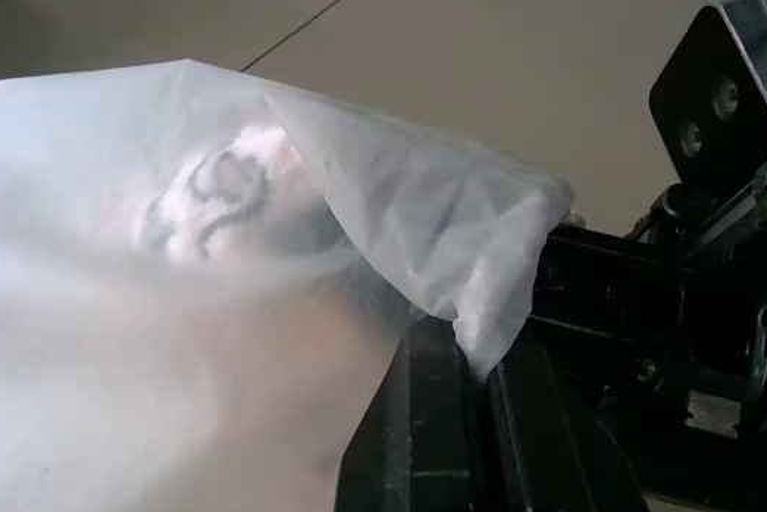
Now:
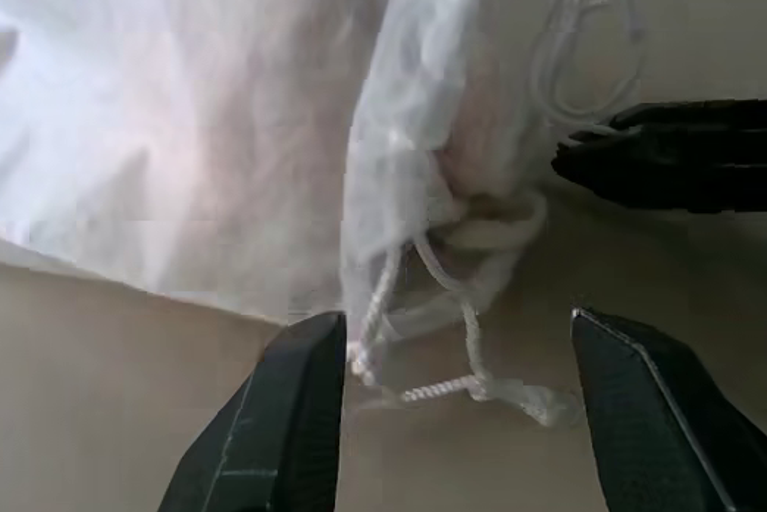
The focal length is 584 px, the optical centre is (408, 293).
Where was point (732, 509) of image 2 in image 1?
on the gripper
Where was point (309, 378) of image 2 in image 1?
on the gripper
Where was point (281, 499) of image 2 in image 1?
on the gripper
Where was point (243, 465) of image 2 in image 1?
on the gripper
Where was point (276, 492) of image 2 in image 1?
on the gripper
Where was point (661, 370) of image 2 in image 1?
on the gripper
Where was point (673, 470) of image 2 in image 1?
on the gripper
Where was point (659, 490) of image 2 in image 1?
on the gripper
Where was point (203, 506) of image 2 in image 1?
on the gripper
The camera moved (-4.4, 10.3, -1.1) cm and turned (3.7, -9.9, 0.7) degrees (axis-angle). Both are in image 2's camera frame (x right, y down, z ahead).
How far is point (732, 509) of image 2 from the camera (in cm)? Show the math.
Same point in image 1: it moves with the camera, so can't triangulate
Depth by eye ~ 5.8 cm
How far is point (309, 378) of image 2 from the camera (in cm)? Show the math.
Same point in image 1: it moves with the camera, so can't triangulate
Depth by eye ~ 7.5 cm
